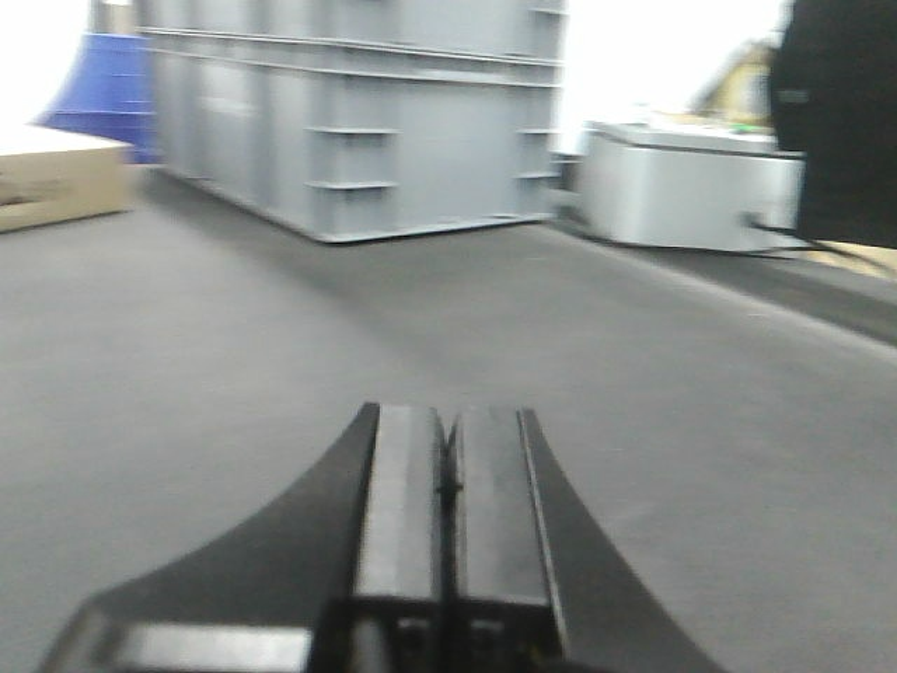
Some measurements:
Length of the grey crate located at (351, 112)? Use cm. Around 62.4 centimeters.
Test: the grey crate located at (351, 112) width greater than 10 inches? No.
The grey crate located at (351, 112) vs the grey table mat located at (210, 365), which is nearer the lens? The grey table mat.
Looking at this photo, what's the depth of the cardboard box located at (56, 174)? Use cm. Around 82.4 centimeters.
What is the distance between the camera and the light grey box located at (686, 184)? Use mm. Around 910 millimeters.
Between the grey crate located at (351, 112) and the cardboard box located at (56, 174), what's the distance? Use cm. Around 35.7 centimeters.
